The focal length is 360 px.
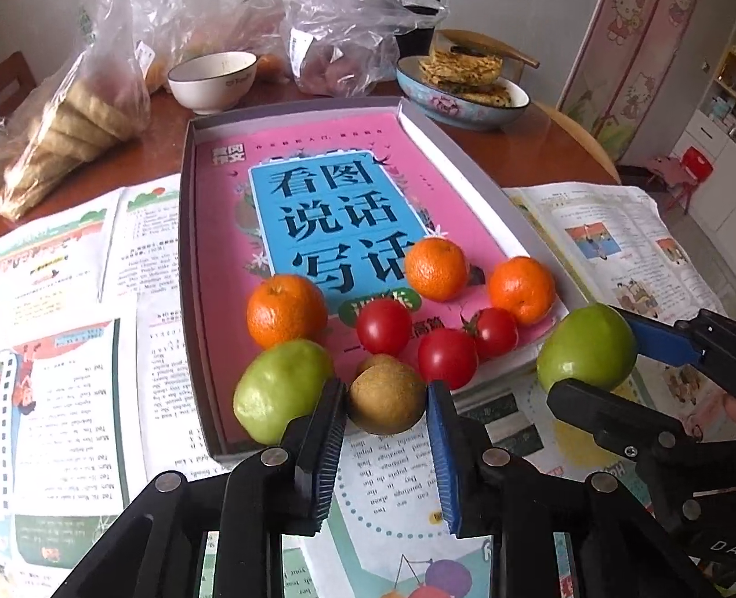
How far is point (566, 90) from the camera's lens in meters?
1.286

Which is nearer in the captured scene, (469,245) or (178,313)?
(178,313)

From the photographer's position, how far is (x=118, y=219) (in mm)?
249

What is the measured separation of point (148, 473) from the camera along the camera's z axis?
14.6cm

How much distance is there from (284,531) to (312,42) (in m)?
0.451

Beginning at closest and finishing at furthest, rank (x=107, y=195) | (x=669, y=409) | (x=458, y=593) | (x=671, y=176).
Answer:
1. (x=458, y=593)
2. (x=669, y=409)
3. (x=107, y=195)
4. (x=671, y=176)

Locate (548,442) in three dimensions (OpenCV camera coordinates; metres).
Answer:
(0.105, 0.085, 0.179)

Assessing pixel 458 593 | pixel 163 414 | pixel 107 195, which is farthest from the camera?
pixel 107 195

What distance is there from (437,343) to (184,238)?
0.527ft

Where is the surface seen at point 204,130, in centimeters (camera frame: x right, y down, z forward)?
(-15.8, -15.9, 29.0)

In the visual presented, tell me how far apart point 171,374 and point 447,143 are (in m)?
0.284

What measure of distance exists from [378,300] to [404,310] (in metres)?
0.015

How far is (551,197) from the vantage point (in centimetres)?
32.8

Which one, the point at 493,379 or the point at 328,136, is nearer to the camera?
the point at 493,379

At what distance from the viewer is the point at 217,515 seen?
68 millimetres

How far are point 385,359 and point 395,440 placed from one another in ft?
0.149

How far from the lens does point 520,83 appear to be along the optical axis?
4.051 ft

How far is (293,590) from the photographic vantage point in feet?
0.404

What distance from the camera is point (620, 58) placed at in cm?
115.3

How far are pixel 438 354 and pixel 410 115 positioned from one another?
273mm

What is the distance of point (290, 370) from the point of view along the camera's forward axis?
0.466 ft

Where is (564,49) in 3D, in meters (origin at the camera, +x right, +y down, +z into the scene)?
(0.838, -1.097, 1.108)

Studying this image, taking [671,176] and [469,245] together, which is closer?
[469,245]
